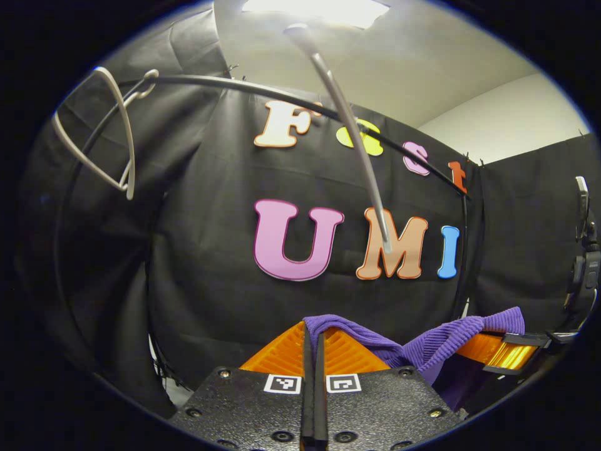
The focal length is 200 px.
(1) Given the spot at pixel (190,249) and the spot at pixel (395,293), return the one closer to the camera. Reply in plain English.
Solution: Comparing the spot at pixel (190,249) with the spot at pixel (395,293), the nearer to the camera is the spot at pixel (190,249).
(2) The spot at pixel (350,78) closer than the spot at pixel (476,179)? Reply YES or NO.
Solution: NO
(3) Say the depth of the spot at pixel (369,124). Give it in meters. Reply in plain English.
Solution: The camera is separated from the spot at pixel (369,124) by 0.813 metres.
